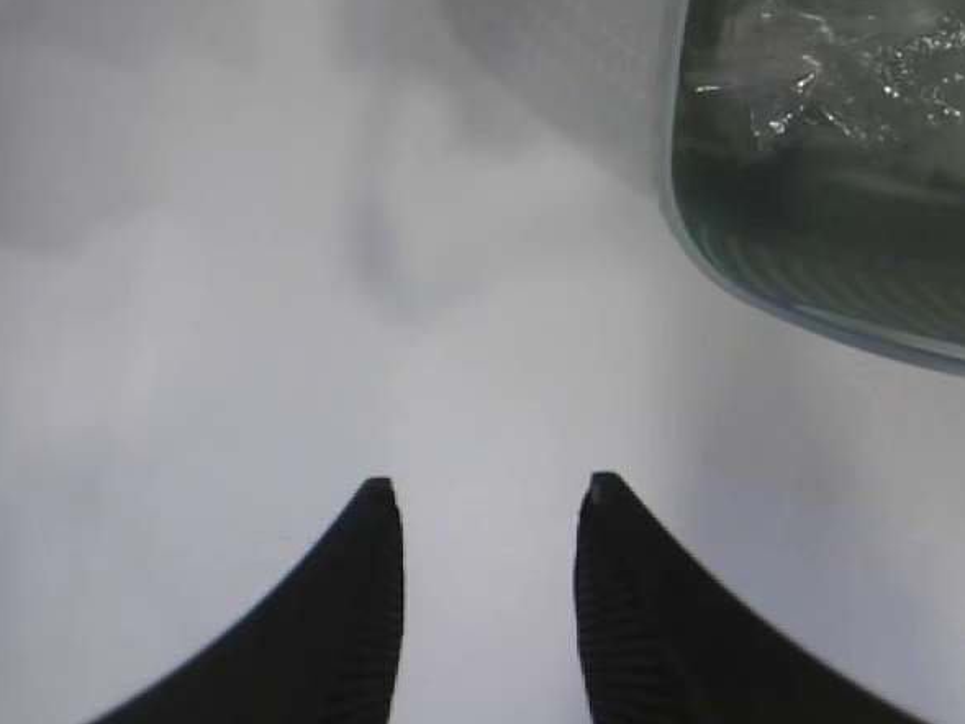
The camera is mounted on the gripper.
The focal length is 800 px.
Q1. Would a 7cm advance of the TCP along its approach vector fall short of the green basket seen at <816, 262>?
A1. Yes.

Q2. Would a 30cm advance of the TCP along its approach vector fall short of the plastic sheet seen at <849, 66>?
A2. No.

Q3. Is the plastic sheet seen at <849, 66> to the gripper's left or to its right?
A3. For the plastic sheet seen at <849, 66>, it's right.

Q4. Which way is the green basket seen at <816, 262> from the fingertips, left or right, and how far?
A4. About 0.106m right, I think.

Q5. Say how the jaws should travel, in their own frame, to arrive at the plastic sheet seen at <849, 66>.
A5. Go 0.105m right, 0.047m up and 0.134m forward.

